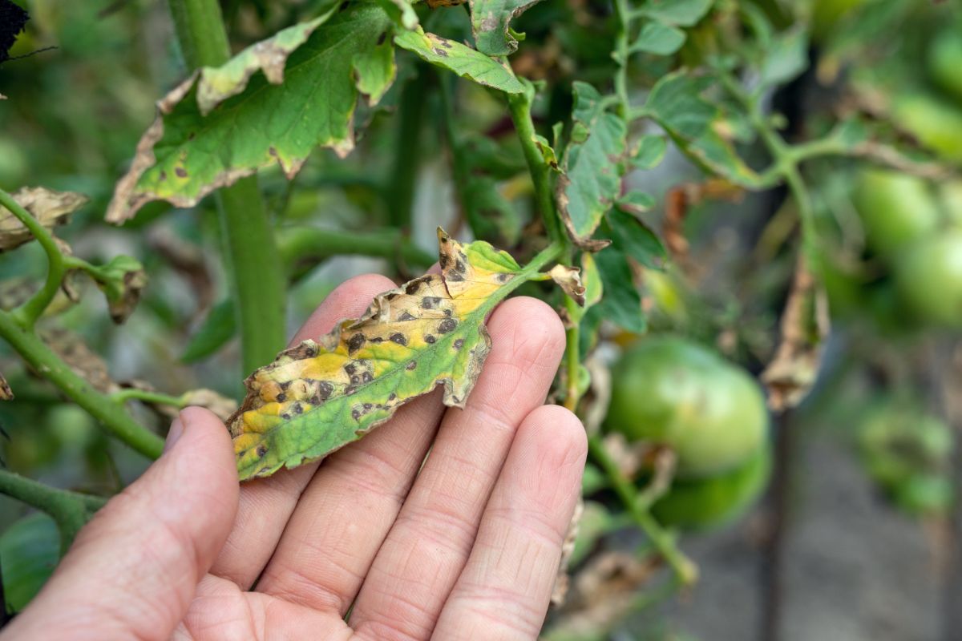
At full length, the brown dried leaf located at x=798, y=343 measures close to 0.045 metres.
The distance between the lens and the unripe green tomato located at x=688, y=405 is 0.488 metres.
In actual size, the bigger of the green leaflet located at x=377, y=362 and the unripe green tomato located at x=688, y=405 is the green leaflet.
Of the brown dried leaf located at x=798, y=343 and the green leaflet located at x=377, y=362, the lower depth value goes to the green leaflet.
